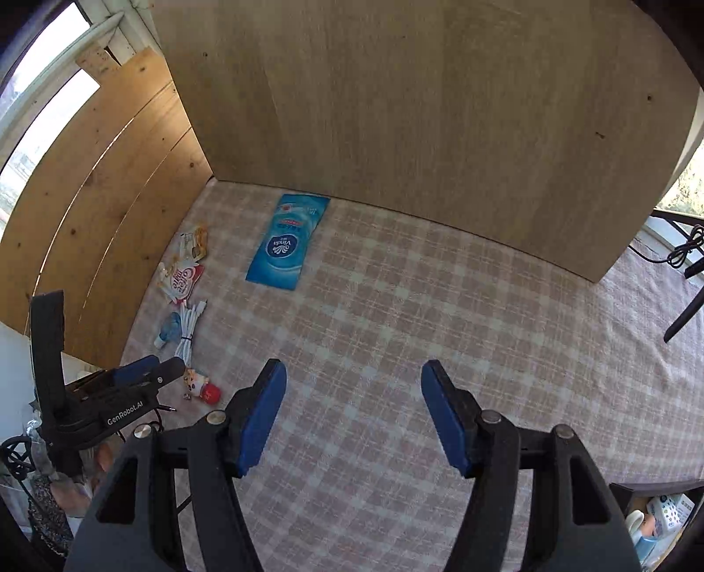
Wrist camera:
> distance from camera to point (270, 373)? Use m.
0.100 meters
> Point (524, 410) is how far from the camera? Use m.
0.189 meters
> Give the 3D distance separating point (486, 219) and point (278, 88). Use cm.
24.1 centimeters
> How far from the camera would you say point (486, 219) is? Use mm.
236 millimeters
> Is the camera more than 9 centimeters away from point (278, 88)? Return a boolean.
True
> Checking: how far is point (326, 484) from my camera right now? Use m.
0.201 meters
